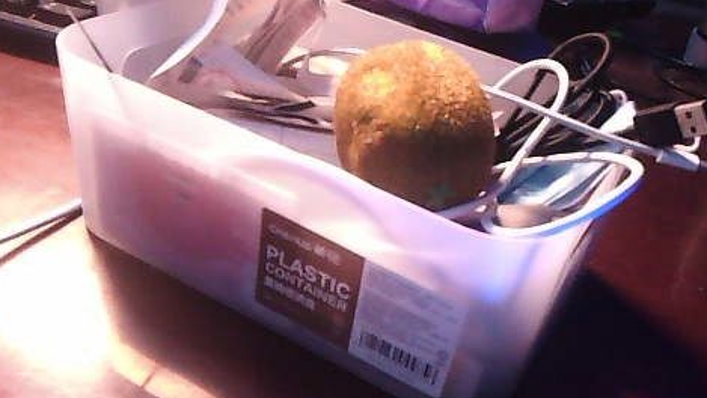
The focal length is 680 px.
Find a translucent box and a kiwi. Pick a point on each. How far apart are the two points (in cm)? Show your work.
Translucent box: pixel (192, 211), depth ≈ 27.1 cm
Kiwi: pixel (416, 124), depth ≈ 23.5 cm
Offset in the image plane ≈ 9.1 cm
Depth offset = 27.1 - 23.5 = 3.6 cm
Straight-line distance = sqrt(offset in the image plane^2 + depth offset^2) = sqrt(9.1^2 + 3.6^2) = 9.8 cm
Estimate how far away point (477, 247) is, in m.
0.212
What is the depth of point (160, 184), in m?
0.272
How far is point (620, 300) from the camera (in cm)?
33.6
